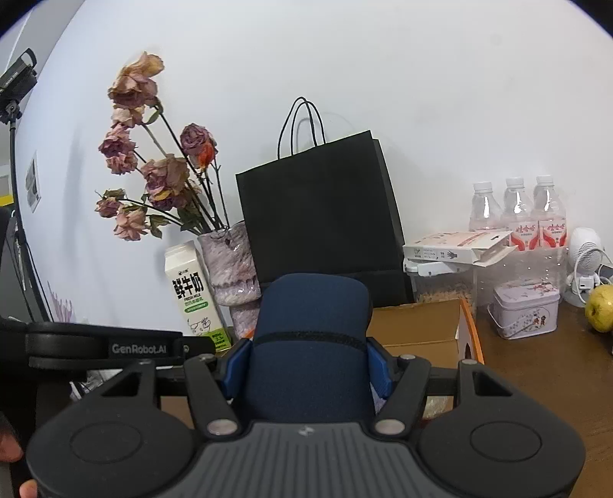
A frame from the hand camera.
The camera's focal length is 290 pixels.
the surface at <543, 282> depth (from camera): 32.7 cm
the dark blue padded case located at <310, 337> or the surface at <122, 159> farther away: the surface at <122, 159>
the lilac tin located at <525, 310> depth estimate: 31.2 cm
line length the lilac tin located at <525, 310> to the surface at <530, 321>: 1.9 cm
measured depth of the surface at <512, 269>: 37.3 cm
